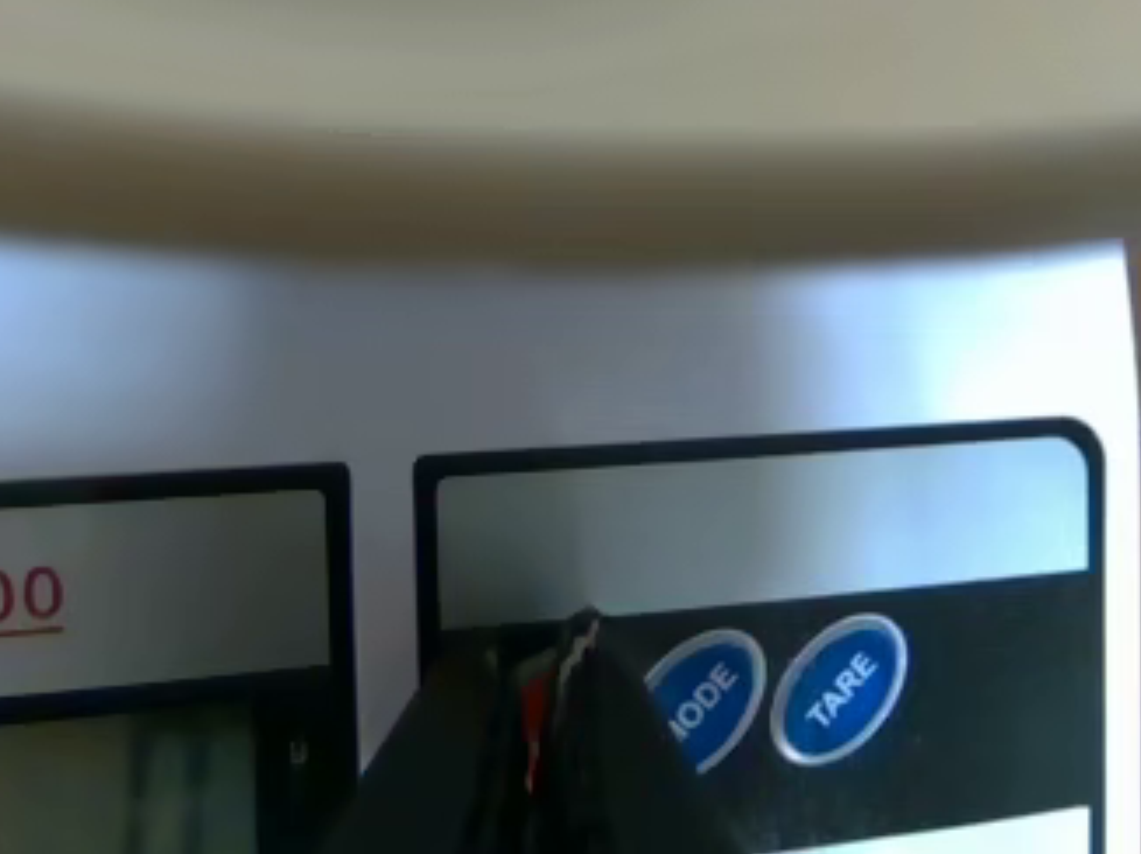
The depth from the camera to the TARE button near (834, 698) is 11 cm.
